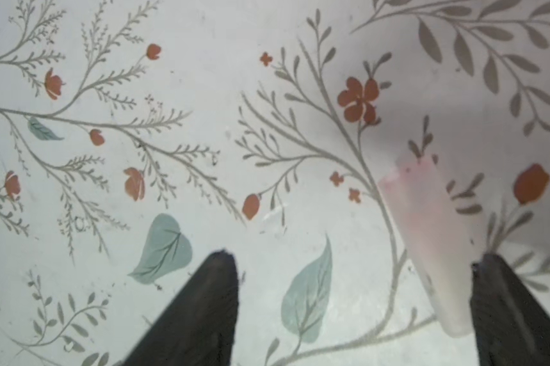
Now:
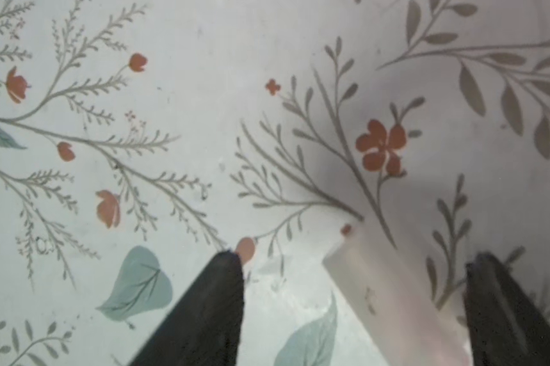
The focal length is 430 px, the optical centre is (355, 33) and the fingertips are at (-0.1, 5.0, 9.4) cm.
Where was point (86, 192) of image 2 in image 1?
[115, 171]
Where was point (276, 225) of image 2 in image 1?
[276, 180]
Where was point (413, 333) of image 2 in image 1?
[397, 264]
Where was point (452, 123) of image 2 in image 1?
[416, 72]
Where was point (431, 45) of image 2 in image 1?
[393, 7]
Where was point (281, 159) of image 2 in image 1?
[277, 121]
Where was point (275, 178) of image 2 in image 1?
[272, 138]
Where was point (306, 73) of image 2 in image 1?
[293, 43]
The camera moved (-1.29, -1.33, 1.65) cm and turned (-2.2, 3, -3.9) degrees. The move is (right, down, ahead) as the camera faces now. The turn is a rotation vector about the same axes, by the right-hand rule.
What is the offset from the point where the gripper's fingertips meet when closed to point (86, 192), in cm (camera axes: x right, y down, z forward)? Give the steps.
Match in image 1: (115, 171)
Lens distortion: small
With the camera's turn undone = (115, 171) rotated by (2.2, -3, 3.9) degrees = (79, 139)
Disparity in y = 139 - 192 = -53 px
Pixels from centre = 139 - 33 = 106 px
Depth = (focal length × move down - pixels from centre × move ahead) / disparity = (430 × (-1.33) - 106 × 1.65) / (-53) = (-571.9 - 174.9) / (-53) = -746.8 / (-53) = 14.1 cm
Right of the camera ≈ -8.9 cm
Down from the camera ≈ 4.9 cm
Offset = (right, down, depth) - fingertips = (-8.9, 4.9, 14.1) - (-0.1, 5.0, 9.4) = (-8.8, -0.1, 4.7) cm
Between the fingers? no
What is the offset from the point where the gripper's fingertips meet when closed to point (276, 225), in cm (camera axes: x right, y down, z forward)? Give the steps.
Match in image 1: (276, 180)
Lens distortion: small
With the camera's turn undone = (276, 180) rotated by (2.2, -3, 3.9) degrees = (244, 157)
Disparity in y = 157 - 225 = -68 px
Pixels from centre = 157 - 33 = 124 px
Depth = (focal length × move down - pixels from centre × move ahead) / disparity = (430 × (-1.33) - 124 × 1.65) / (-68) = (-571.9 - 204.6) / (-68) = -776.5 / (-68) = 11.4 cm
Right of the camera ≈ -2.1 cm
Down from the camera ≈ 4.8 cm
Offset = (right, down, depth) - fingertips = (-2.1, 4.8, 11.4) - (-0.1, 5.0, 9.4) = (-2.0, -0.2, 2.0) cm
Between the fingers? no
